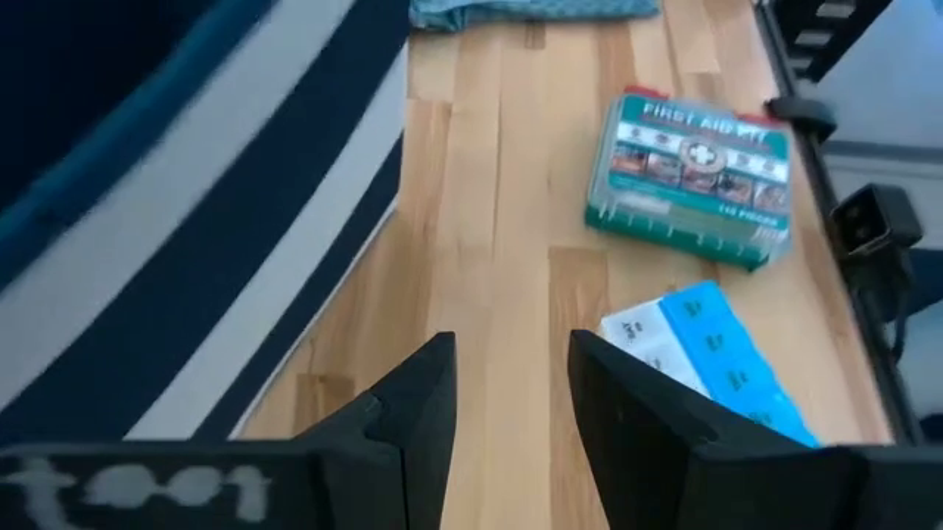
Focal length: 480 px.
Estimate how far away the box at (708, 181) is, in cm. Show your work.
Real size ≈ 14.2 cm
Edge pixels: (599, 152), (788, 203)
Size in the image = √((788 - 599)² + (203 - 152)²) = 196 px
Depth = focal length × real size / size in the image = 480 × 14.2 / 196 = 34.8 cm
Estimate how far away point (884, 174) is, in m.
1.57
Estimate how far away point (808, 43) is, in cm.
68.3
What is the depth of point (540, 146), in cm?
42.6
